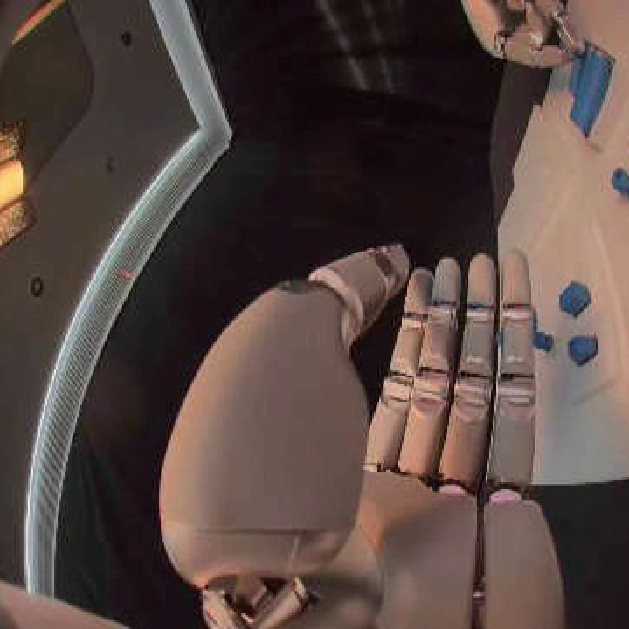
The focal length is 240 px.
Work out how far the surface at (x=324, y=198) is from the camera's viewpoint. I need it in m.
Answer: 1.064 metres.
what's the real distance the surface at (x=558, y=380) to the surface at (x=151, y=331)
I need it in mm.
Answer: 1556 millimetres.
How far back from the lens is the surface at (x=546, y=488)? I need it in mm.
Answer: 109 millimetres.
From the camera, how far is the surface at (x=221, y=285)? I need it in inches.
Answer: 43.1 inches.
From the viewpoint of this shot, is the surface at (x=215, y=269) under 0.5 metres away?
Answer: No.
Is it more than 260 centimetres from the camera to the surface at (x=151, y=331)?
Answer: No.
